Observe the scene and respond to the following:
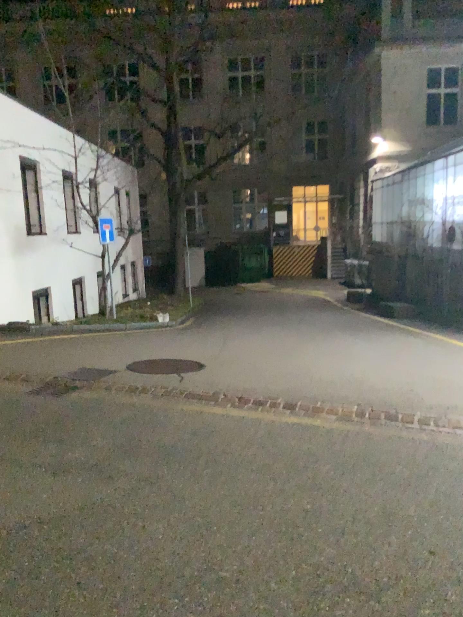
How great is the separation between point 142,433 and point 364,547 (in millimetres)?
2072

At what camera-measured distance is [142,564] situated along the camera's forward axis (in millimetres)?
2520

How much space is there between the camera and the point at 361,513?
9.77 ft

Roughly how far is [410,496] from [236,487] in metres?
1.08

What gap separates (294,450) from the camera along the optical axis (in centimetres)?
385

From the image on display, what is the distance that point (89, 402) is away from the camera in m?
4.86

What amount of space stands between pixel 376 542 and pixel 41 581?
1.69m

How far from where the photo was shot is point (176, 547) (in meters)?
2.65

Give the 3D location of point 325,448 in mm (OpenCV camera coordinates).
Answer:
(726, 1120, 3893)

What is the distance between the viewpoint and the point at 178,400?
497 centimetres

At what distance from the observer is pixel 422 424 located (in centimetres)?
429

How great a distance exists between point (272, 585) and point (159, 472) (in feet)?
4.25

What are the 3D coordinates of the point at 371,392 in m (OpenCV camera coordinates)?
(1.38, 0.89, 4.99)

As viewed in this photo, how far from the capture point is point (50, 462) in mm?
3611

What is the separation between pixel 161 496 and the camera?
10.4ft

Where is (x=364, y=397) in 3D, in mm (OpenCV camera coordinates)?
(1280, 919, 4883)
